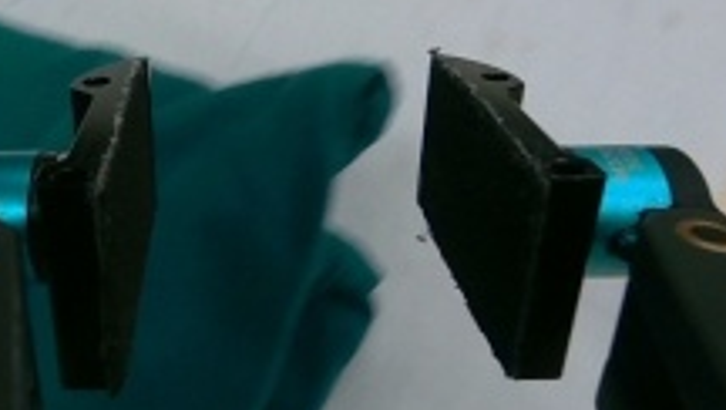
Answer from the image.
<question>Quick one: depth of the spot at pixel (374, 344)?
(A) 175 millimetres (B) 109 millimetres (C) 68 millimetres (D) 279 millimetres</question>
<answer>(A)</answer>
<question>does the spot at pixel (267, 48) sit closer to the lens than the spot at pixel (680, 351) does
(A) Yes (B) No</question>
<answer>(B)</answer>
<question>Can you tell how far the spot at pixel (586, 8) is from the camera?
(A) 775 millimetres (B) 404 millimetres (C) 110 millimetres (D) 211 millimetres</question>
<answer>(D)</answer>
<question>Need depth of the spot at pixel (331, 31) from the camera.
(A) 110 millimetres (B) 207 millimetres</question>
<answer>(B)</answer>
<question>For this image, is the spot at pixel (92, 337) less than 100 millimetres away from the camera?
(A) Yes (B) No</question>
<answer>(A)</answer>
